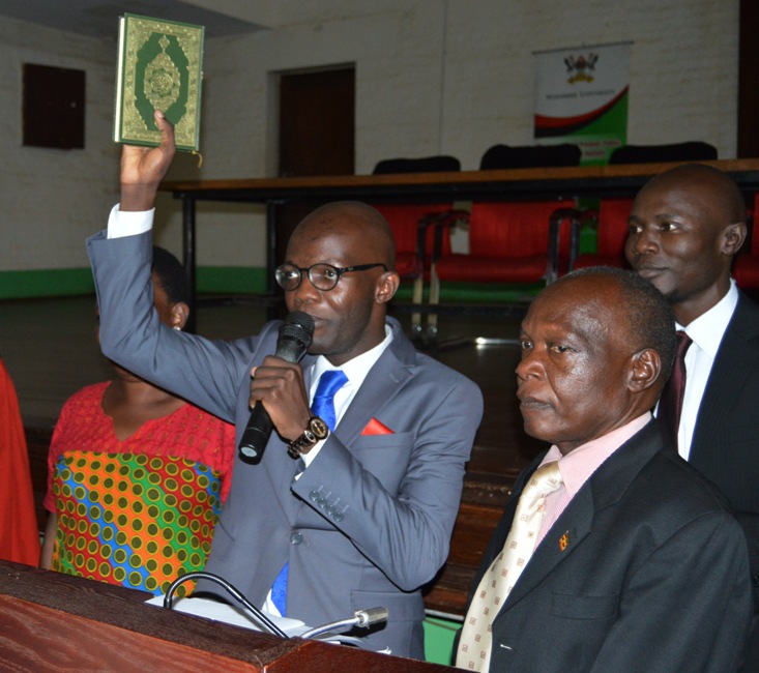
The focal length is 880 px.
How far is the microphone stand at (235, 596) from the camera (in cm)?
96.4
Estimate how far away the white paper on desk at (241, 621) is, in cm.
114.9
